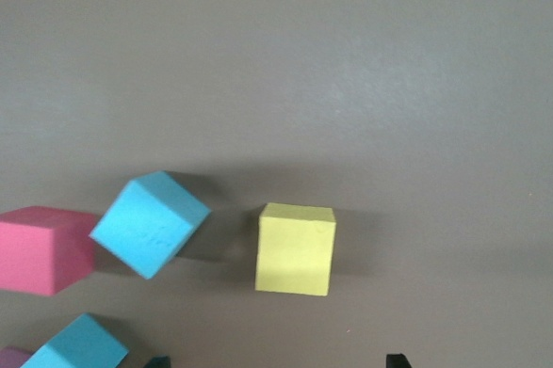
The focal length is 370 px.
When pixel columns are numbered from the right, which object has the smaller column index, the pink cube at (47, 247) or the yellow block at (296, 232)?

the yellow block

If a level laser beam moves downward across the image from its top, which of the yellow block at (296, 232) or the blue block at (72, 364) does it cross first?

the yellow block

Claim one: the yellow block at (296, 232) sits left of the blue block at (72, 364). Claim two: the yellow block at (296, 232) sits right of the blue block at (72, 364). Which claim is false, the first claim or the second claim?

the first claim

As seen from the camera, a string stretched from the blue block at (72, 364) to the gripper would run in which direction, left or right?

right

